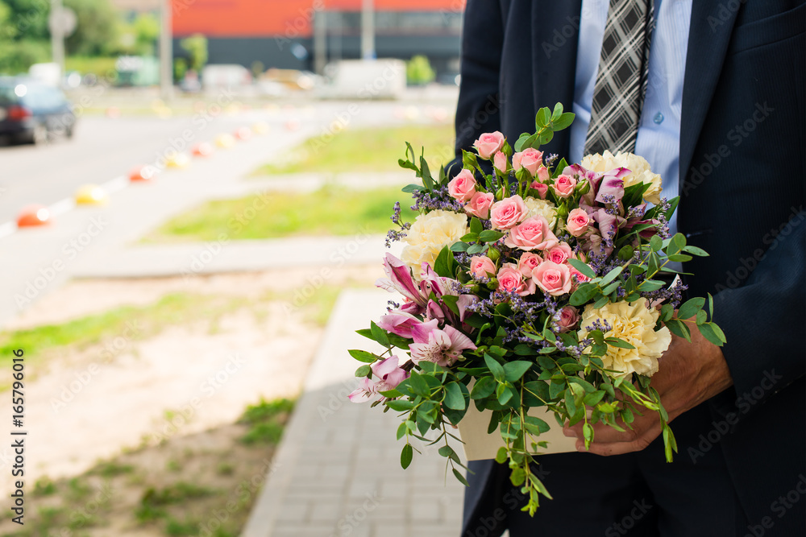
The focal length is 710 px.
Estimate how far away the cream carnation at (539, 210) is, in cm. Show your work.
Endpoints: (523, 202), (556, 218)
True size ≈ 6.6 cm
Size in pixels = √((556 − 523)² + (218 − 202)²) = 37 px
Depth = focal length × true size ÷ size in pixels = 710 × 6.6 ÷ 37 = 126.6 cm
